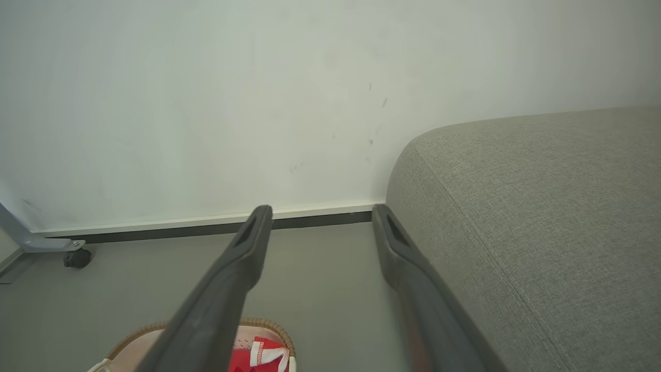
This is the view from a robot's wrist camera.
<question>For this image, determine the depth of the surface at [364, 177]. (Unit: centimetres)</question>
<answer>It's roughly 65.5 centimetres from the lens.</answer>
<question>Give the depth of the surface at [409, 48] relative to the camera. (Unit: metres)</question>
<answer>It's 0.484 metres away.</answer>
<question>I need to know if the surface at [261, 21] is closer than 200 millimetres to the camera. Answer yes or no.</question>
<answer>No.</answer>
